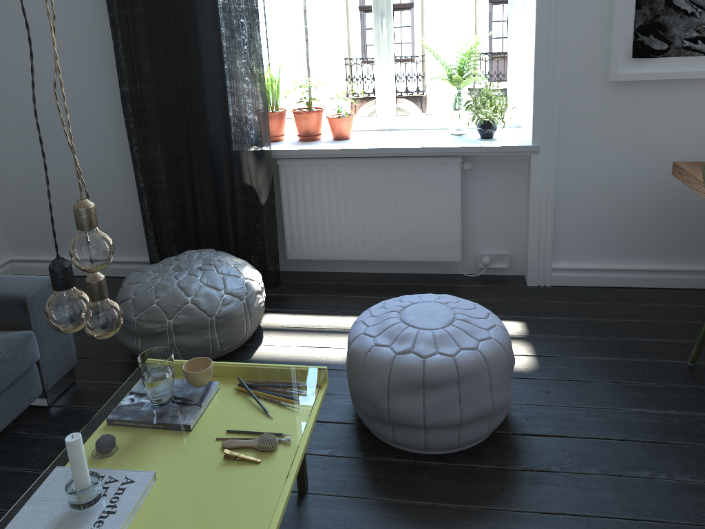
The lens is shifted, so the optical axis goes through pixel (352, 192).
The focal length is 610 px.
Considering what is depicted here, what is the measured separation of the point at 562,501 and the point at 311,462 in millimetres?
796

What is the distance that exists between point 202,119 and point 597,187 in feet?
6.78

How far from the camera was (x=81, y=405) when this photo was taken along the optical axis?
2.41m

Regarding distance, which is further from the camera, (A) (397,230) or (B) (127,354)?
(A) (397,230)

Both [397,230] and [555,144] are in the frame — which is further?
[397,230]

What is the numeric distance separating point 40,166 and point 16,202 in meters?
0.30

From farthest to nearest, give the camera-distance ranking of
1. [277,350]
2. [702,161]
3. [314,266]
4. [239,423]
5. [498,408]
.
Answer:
[239,423] → [314,266] → [702,161] → [277,350] → [498,408]

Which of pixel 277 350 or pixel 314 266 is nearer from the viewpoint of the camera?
pixel 277 350

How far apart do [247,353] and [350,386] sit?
74 centimetres

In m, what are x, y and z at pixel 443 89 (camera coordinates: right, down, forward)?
(0.53, -0.60, 3.54)

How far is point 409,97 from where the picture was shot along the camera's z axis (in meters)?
3.58

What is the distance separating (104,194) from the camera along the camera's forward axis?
3.54 meters

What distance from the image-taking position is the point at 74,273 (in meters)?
3.70

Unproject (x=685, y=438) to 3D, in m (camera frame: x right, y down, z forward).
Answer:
(1.13, 0.83, 2.05)

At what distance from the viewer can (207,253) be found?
292 centimetres

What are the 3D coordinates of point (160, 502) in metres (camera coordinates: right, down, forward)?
(-3.21, 5.19, 10.14)

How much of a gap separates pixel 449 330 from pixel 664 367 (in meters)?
1.03

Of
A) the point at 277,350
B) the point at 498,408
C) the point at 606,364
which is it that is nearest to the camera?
the point at 498,408

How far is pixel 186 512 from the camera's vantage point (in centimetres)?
1000

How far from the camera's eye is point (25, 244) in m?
3.73

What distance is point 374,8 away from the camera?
3.46 meters

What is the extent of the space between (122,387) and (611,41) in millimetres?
11485

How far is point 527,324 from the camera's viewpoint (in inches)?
112
